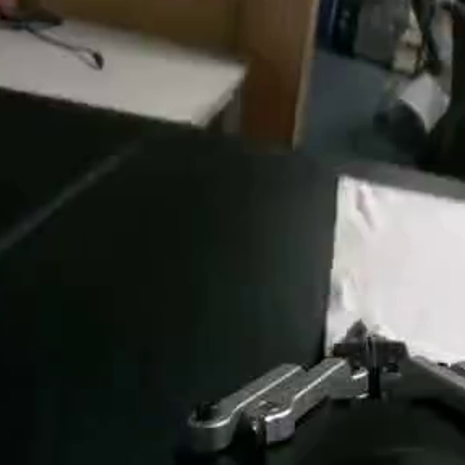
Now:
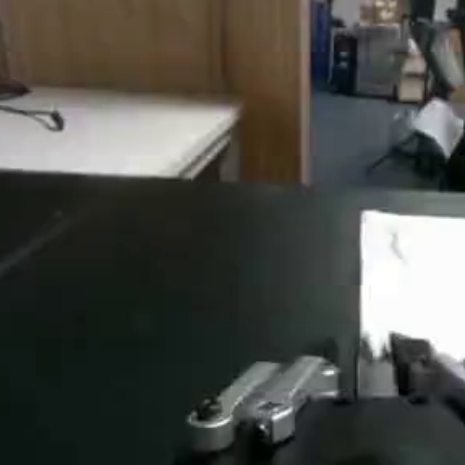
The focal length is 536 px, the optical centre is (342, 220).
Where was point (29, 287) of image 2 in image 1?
[111, 192]
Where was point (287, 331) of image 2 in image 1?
[281, 242]
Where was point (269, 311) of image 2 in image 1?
[270, 230]
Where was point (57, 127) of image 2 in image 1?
[97, 65]
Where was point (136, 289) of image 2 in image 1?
[182, 203]
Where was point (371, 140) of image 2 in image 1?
[361, 104]
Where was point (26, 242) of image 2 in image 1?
[100, 160]
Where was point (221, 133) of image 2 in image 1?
[230, 89]
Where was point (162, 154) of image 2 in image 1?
[186, 103]
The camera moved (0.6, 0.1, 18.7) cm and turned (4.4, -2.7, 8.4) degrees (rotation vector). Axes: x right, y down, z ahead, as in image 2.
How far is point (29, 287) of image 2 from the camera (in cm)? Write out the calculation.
Match in image 1: (111, 192)
Lens distortion: small
Without the rotation = (111, 192) rotated by (-4.4, 2.7, -8.4) degrees = (141, 265)
Disparity in x = 141 - 29 = 112 px
Pixels from centre = 141 - 342 = -201 px
Depth = (focal length × move right - pixels from centre × move ahead) / disparity = (536 × 0.6 - (-201) × 18.7) / 112 = (321.6 - (-3758.7)) / 112 = 4080.3 / 112 = 36.4 cm
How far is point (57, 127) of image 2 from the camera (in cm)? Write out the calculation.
Match in image 1: (97, 65)
Lens distortion: small
Without the rotation = (97, 65) rotated by (-4.4, 2.7, -8.4) degrees = (114, 145)
Disparity in x = 114 - 57 = 57 px
Pixels from centre = 114 - 342 = -228 px
Depth = (focal length × move right - pixels from centre × move ahead) / disparity = (536 × 0.6 - (-228) × 18.7) / 57 = (321.6 - (-4263.6)) / 57 = 4585.2 / 57 = 80.4 cm
